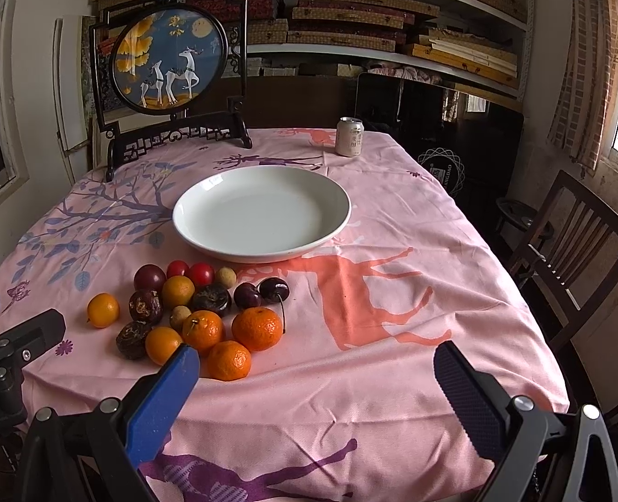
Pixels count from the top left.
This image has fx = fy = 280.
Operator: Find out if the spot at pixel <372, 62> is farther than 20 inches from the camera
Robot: Yes
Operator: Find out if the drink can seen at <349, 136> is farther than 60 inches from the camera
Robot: No
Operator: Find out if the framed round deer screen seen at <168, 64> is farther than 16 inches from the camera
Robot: Yes
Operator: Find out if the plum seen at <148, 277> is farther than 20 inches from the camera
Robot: No
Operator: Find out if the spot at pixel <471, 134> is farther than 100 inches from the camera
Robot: No
